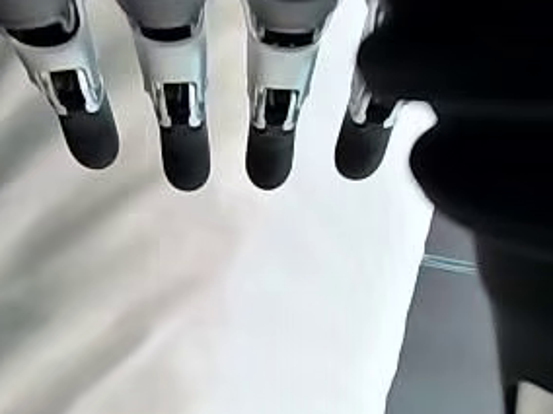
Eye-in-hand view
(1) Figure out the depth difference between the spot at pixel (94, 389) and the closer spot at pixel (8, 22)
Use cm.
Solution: About 16.1 cm.
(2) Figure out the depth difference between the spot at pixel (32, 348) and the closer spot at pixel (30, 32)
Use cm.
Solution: About 14.7 cm.
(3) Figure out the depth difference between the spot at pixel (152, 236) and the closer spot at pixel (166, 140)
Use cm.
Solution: About 12.8 cm.
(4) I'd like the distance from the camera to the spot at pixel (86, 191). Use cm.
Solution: About 29.1 cm.
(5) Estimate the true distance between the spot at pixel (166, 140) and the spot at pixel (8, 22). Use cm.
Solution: About 6.1 cm.
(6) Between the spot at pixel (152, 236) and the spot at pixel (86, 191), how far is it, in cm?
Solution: About 3.7 cm.
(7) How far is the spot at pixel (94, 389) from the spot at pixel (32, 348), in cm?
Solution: About 3.4 cm.
